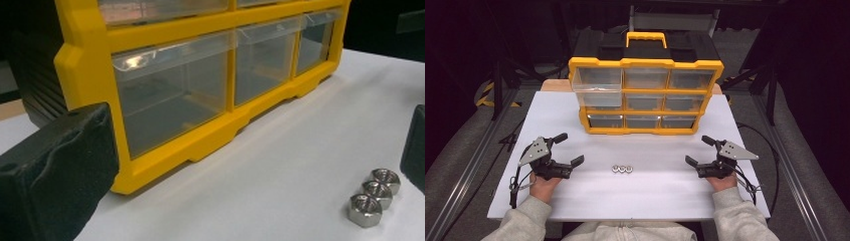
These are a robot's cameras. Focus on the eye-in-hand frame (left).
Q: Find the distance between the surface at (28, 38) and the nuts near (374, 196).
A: 10.7 inches
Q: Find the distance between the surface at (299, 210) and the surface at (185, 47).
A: 5.7 inches
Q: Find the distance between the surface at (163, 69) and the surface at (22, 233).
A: 6.0 inches
